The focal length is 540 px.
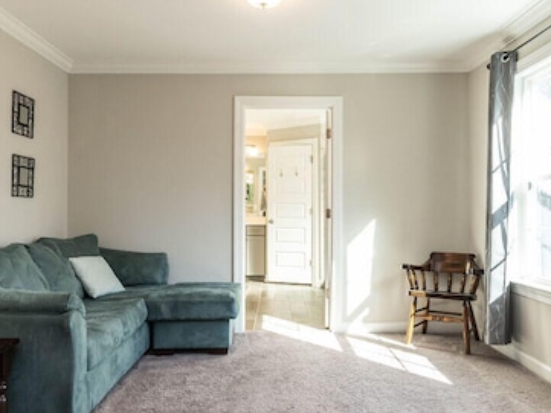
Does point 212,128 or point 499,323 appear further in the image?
point 212,128

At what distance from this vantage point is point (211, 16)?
12.3ft

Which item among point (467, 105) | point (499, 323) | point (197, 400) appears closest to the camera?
point (197, 400)

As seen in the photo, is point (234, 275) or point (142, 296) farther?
point (234, 275)

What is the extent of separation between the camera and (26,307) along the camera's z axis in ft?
8.71

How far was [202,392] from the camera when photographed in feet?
11.1

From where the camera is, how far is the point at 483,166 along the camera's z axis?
15.4ft

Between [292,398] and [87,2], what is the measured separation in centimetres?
285

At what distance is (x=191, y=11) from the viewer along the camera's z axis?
3.66 m

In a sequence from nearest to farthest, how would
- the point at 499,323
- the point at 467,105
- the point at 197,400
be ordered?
the point at 197,400 < the point at 499,323 < the point at 467,105

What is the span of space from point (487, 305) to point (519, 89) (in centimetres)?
166

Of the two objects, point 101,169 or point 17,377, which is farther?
point 101,169

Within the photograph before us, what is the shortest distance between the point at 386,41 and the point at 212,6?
1.55m

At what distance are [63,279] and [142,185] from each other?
4.51ft

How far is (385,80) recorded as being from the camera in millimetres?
5048

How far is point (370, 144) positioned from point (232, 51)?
1.53 m

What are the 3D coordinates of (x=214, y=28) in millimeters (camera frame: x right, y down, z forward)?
(-459, -1346, 4008)

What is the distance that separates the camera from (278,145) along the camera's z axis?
810 centimetres

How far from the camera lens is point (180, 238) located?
5.05m

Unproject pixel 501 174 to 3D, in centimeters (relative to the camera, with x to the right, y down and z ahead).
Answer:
(173, -25, 413)

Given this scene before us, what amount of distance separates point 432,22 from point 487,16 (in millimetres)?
376

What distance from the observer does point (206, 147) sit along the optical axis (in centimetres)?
504

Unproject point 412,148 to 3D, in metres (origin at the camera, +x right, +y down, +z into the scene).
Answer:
(1.29, -0.55, 5.04)
